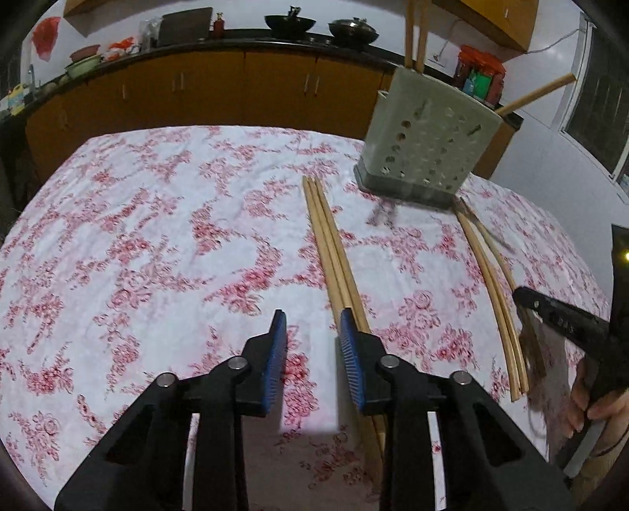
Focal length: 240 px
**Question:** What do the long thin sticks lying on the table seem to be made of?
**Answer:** Wood or bamboo

**Question:** Could you tell me how far apart the floral tablecloth at (157,236) and point (211,102) really are in millimetres? Format: JSON
**Answer:** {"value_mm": 1333}

**Question:** Please identify which of the floral tablecloth at (157,236) and the pale perforated utensil holder at (427,157) is nearest the camera. Format: JSON
**Answer:** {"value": "floral tablecloth"}

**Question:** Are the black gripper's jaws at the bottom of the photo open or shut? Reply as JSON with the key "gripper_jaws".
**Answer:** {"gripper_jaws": "open"}

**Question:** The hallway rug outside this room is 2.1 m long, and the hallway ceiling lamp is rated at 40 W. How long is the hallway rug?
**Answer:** The hallway rug is 2.1 m long.

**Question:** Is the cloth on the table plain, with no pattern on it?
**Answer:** No, the cloth has a pink floral pattern.

